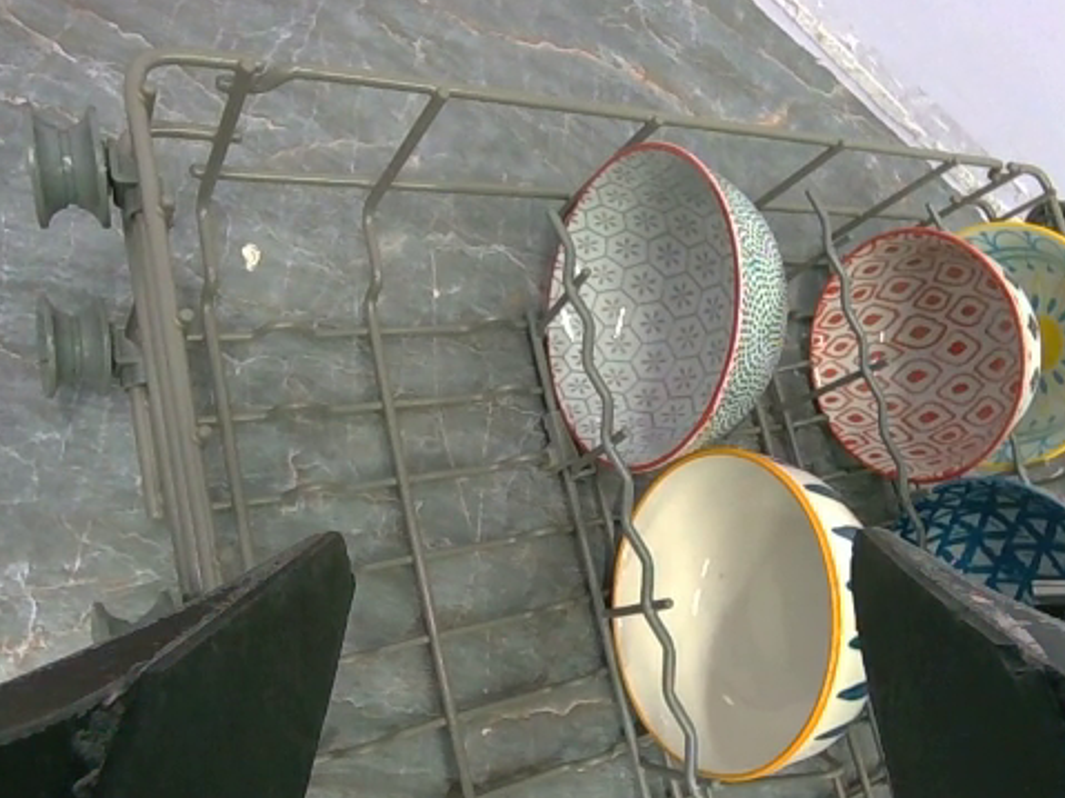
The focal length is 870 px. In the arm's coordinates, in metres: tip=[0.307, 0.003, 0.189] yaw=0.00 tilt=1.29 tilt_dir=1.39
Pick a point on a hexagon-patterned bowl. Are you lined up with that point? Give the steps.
Hexagon-patterned bowl: at (663, 307)
Where the gripper would land if it went straight down: (323, 657)
Offset right in the picture ≈ 0.098 m
Offset up in the picture ≈ 0.130 m
Picture right, in the arm's axes = (cos(yaw), sin(yaw)) = (cos(0.00), sin(0.00)) = (1.000, 0.000)
Picture up, in the arm's axes = (-sin(yaw), cos(yaw)) = (0.000, 1.000)
Move = offset right · picture right + offset up · picture up = 0.098 · (1.000, 0.000) + 0.130 · (0.000, 1.000) = (0.098, 0.130) m
New position = tip + move = (0.307, 0.003) + (0.098, 0.130) = (0.405, 0.133) m
Distance to move = √(0.098² + 0.130²) = 0.163 m
Lined up (within 0.02 m)? 0.163 ≥ 0.02, so no
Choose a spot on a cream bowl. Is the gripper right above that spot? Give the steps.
Cream bowl: at (730, 607)
Where the gripper would land if it went straight down: (323, 657)
Offset right in the picture ≈ 0.120 m
Offset up in the picture ≈ 0.017 m
Picture right, in the arm's axes = (cos(yaw), sin(yaw)) = (cos(0.00), sin(0.00)) = (1.000, 0.000)
Picture up, in the arm's axes = (-sin(yaw), cos(yaw)) = (0.000, 1.000)
Move = offset right · picture right + offset up · picture up = 0.120 · (1.000, 0.000) + 0.017 · (0.000, 1.000) = (0.120, 0.017) m
New position = tip + move = (0.307, 0.003) + (0.120, 0.017) = (0.427, 0.020) m
Distance to move = √(0.120² + 0.017²) = 0.121 m
Lined up (within 0.02 m)? 0.121 ≥ 0.02, so no
